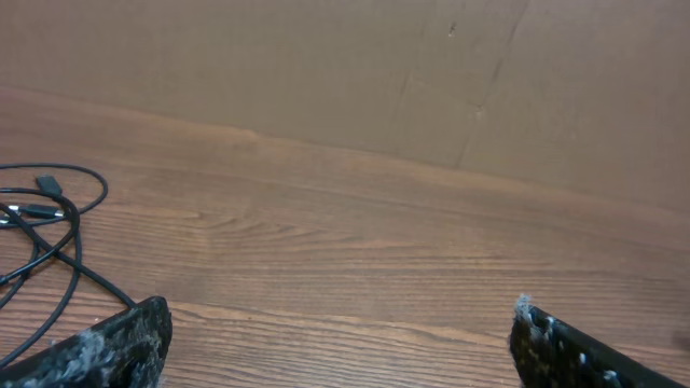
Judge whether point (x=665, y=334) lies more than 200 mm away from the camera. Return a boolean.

true

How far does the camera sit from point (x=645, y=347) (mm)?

354 mm

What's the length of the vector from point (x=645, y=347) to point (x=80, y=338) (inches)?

18.7 in

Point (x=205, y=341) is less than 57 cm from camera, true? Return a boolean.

true

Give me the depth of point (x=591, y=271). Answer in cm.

45.5 cm

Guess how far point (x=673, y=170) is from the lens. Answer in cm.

70.0 cm

